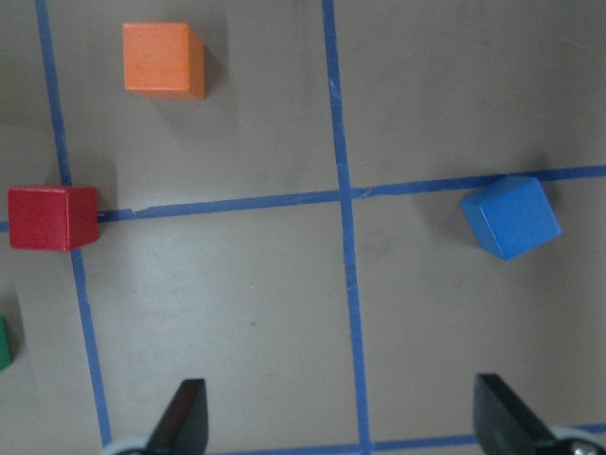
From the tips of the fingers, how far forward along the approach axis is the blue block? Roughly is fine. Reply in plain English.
18 centimetres from the fingertips.
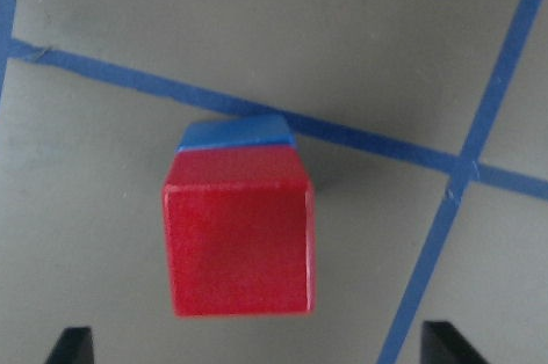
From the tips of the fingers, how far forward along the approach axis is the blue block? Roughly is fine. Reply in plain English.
8 centimetres from the fingertips.
